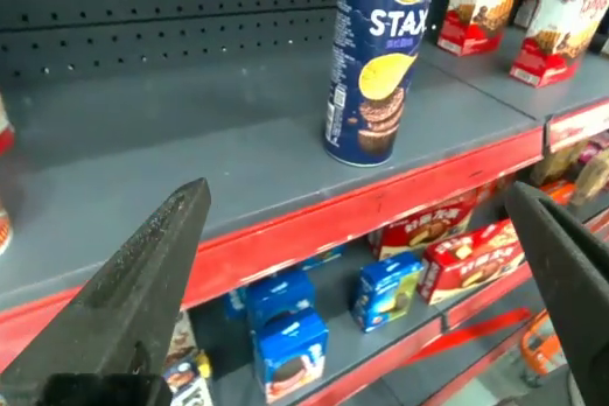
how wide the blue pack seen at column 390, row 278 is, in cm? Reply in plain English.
Side to side, the width of the blue pack seen at column 390, row 278 is about 11.8 centimeters.

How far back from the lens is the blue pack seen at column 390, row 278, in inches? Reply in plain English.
Seen from the camera, the blue pack seen at column 390, row 278 lies at a depth of 23.7 inches.

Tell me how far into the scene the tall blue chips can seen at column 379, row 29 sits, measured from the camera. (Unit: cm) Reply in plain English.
The camera sees the tall blue chips can seen at column 379, row 29 at a depth of 25.7 centimeters.

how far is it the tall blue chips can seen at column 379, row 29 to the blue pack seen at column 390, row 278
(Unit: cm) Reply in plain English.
In the real scene, the tall blue chips can seen at column 379, row 29 and the blue pack seen at column 390, row 278 are separated by 41.7 centimeters, point to point.

